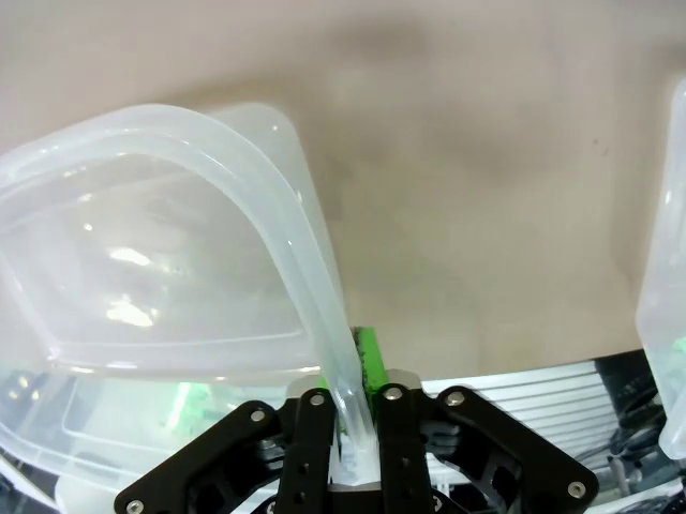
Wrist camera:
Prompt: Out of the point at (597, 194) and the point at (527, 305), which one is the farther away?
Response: the point at (527, 305)

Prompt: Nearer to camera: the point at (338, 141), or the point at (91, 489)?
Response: the point at (338, 141)

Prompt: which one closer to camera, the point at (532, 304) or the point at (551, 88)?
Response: the point at (551, 88)

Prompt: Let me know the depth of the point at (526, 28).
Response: 12.7 cm

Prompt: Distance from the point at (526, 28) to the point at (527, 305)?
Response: 14.8 cm

